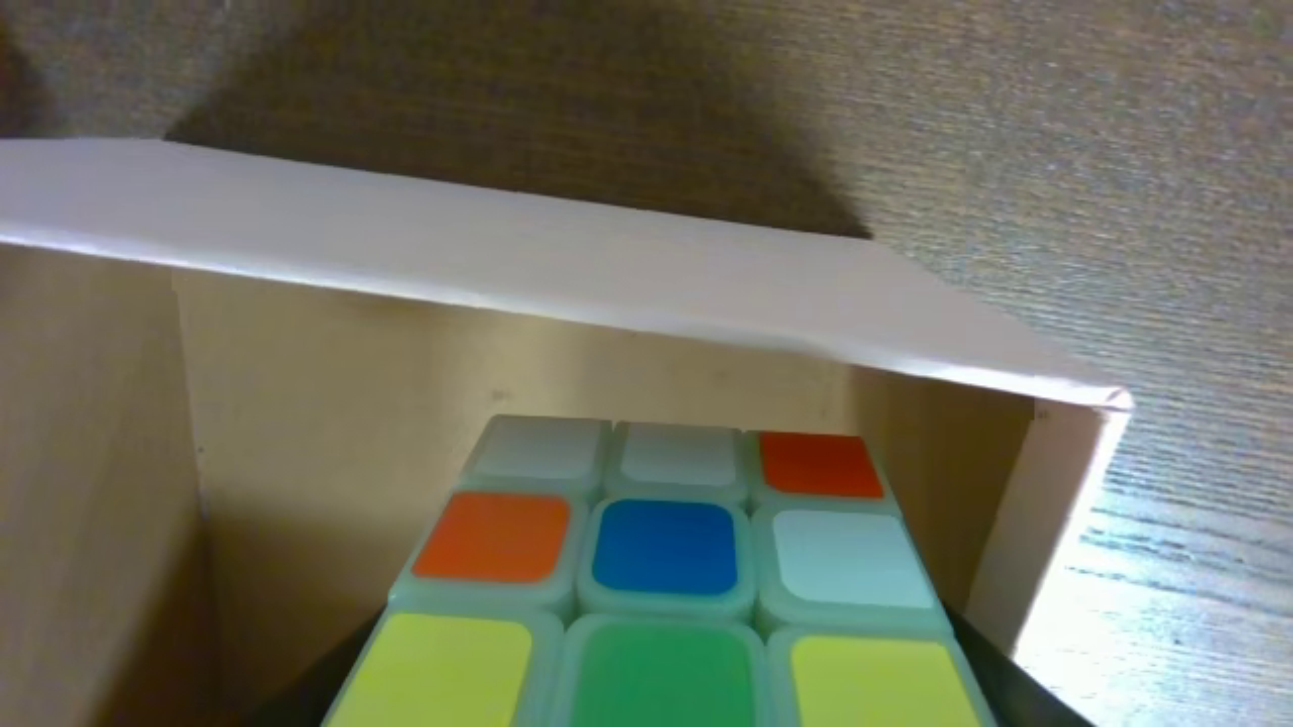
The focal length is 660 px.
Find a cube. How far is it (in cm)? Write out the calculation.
Position in the image: (667, 566)
Opposite edges: (584, 553), (749, 563)
Size in the image = √((749 − 584)² + (563 − 553)²) = 165 px
True size ≈ 1.8 cm
Depth = focal length × true size ÷ size in the image = 660 × 1.8 ÷ 165 = 7.2 cm
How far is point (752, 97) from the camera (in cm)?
15.5
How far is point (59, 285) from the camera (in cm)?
14.4
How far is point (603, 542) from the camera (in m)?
0.073
